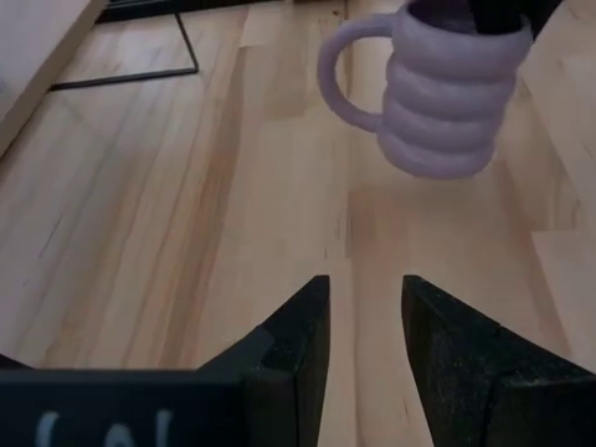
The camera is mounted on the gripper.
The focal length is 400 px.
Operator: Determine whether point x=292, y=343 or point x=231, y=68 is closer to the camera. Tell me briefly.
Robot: Point x=292, y=343 and point x=231, y=68 differ in depth, and the closer of them is point x=292, y=343.
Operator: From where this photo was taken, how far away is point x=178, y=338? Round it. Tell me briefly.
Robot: From the viewpoint of this photo, point x=178, y=338 is 0.30 m away.
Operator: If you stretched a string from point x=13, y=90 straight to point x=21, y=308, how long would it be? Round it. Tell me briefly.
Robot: From point x=13, y=90 to point x=21, y=308 it is 0.18 m.
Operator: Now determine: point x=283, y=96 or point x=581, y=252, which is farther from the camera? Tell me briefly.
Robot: Between point x=283, y=96 and point x=581, y=252, the greater distance from the camera belongs to point x=283, y=96.
